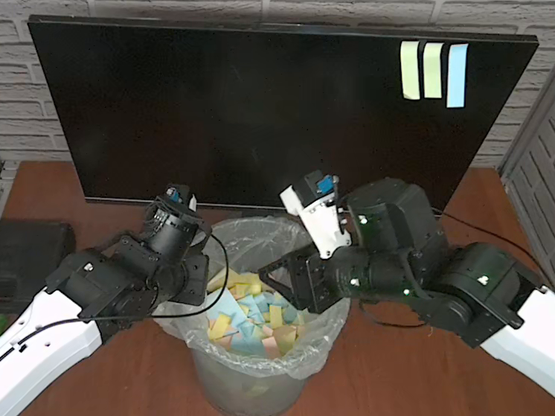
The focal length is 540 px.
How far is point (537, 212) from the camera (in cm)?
115.8
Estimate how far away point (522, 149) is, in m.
1.188
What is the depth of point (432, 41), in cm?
63.9
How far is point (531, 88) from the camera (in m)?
1.098
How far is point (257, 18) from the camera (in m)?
0.983
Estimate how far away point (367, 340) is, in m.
0.963
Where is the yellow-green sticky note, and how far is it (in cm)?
(431, 53), 65.2 cm
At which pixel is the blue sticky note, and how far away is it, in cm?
(457, 52), 64.7 cm
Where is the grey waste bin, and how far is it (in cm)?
(252, 394), 77.1 cm
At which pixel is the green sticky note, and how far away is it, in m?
(408, 50), 0.650 m
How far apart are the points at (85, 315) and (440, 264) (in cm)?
33.3
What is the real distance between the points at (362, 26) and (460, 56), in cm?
38.3
